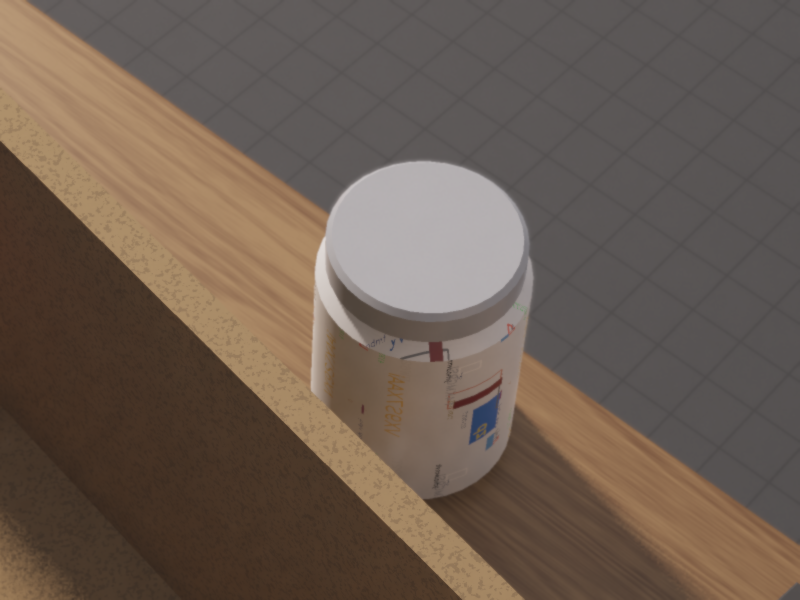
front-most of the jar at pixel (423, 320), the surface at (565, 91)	The jar at pixel (423, 320).
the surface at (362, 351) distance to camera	78.6cm.
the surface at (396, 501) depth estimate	65.3cm.
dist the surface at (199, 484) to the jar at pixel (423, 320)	8.9cm.
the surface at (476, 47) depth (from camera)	186.8cm.
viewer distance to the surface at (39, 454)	85.4cm.
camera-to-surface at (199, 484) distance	74.7cm.
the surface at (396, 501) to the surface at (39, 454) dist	23.8cm.
